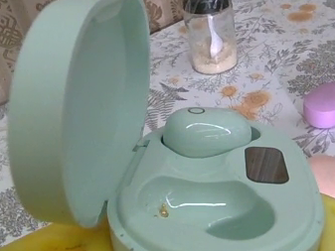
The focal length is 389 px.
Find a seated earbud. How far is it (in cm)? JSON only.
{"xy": [204, 132], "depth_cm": 8.6}
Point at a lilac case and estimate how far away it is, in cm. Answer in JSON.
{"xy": [329, 104], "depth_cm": 38.5}
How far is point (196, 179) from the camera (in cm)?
7.5
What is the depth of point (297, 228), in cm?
6.1
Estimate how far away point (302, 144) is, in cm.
37.7
